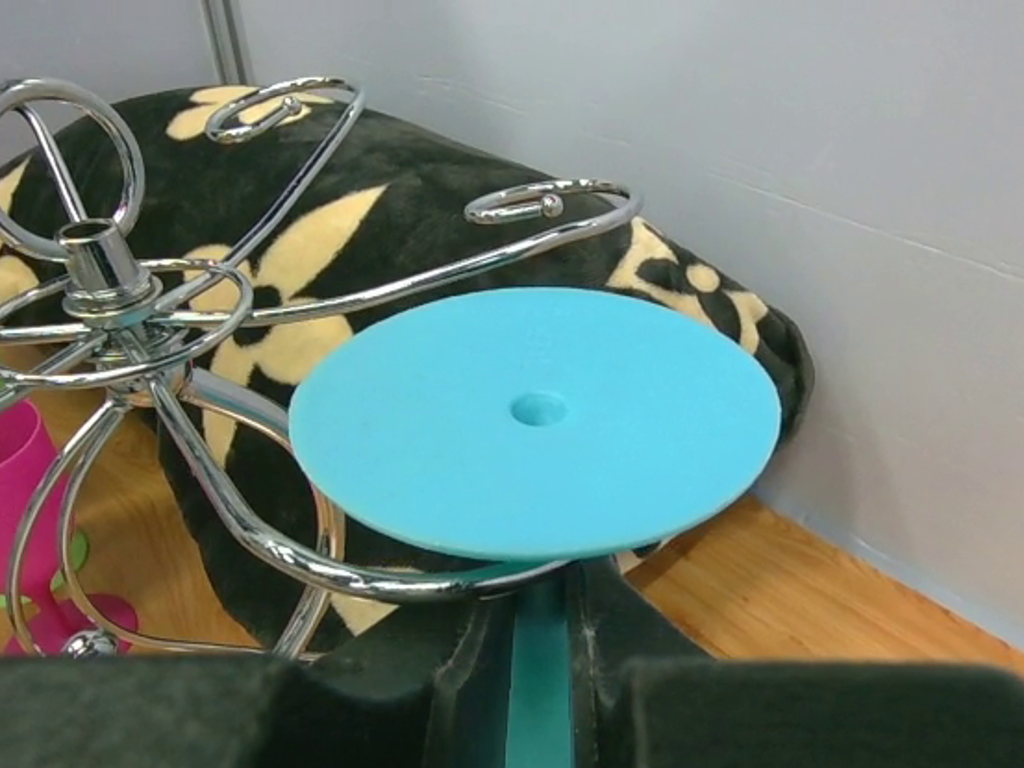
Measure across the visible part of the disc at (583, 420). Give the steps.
Actual size ~ 7.2 cm
Edges: (293, 441), (778, 406)
Size in the image = sqrt((778 - 293)**2 + (441 - 406)**2) = 486 px
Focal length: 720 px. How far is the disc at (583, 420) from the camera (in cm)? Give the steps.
Depth = focal length * actual size / size in the image = 720 * 7.2 / 486 = 10.7 cm
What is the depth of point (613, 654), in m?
0.08
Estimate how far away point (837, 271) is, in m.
0.48
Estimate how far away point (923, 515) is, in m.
0.52
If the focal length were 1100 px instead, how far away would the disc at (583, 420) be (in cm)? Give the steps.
Depth = focal length * actual size / size in the image = 1100 * 7.2 / 486 = 16.3 cm
